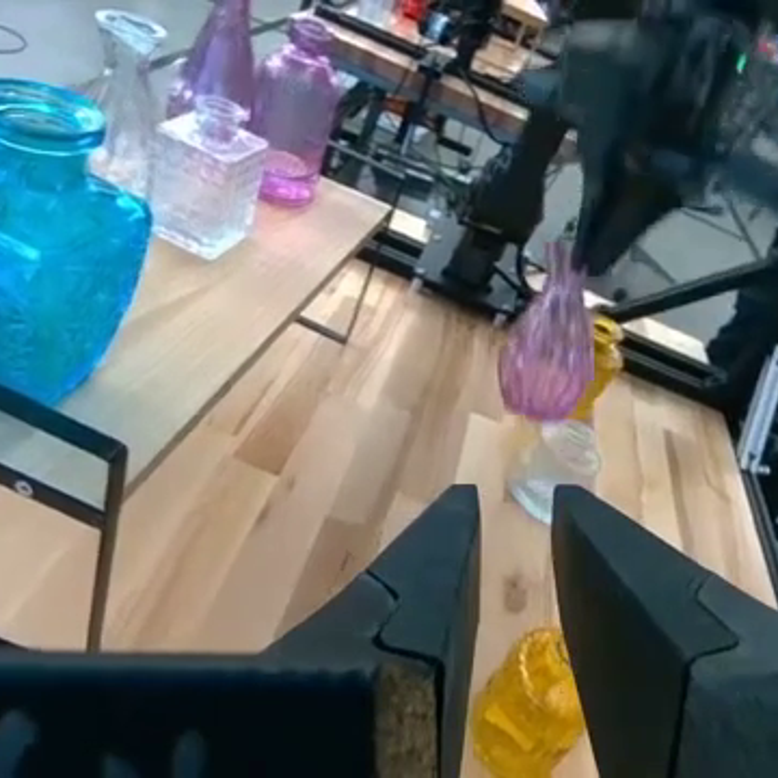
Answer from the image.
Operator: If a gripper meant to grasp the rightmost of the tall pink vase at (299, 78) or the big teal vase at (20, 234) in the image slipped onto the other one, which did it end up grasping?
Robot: the big teal vase
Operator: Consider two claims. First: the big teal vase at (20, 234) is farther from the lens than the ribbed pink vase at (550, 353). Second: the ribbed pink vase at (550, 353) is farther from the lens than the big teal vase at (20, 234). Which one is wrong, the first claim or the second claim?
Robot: the first claim
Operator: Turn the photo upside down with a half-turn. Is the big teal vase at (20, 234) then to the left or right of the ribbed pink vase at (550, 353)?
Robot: right
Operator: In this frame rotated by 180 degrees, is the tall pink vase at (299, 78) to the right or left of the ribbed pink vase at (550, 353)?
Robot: right
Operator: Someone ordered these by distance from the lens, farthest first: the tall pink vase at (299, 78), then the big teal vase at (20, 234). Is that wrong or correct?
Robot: correct
